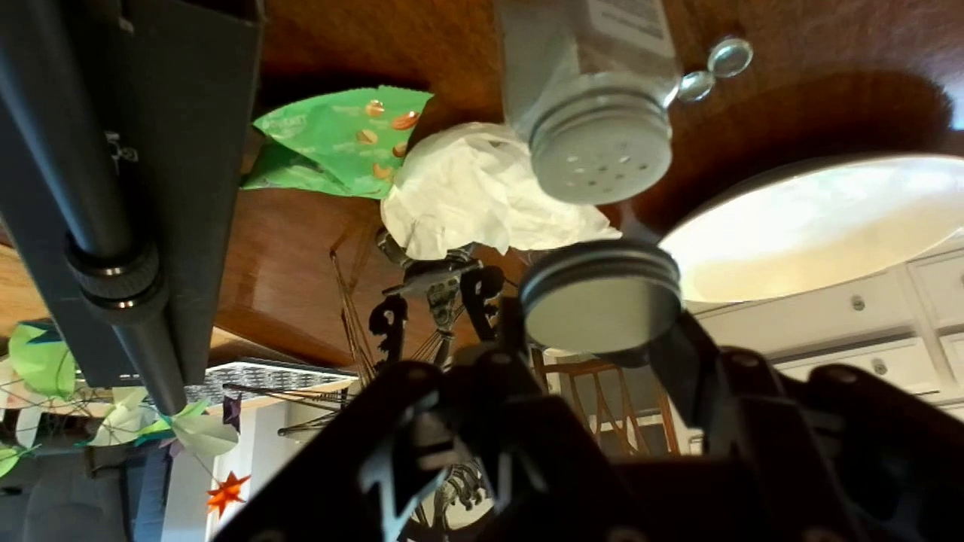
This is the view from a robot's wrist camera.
1. Would the round silver metal lid near x=600, y=288 make it through a 2.3 cm-wide passage? (yes/no)
No
2. How far does the white plate near x=828, y=219 lie from the point of view of this shot? Reply in plain English.
About 40.8 cm.
3. Which of the green packet near x=336, y=147 and the round silver metal lid near x=600, y=288 is at the greater distance from the camera? Reply in plain English.
That's the green packet.
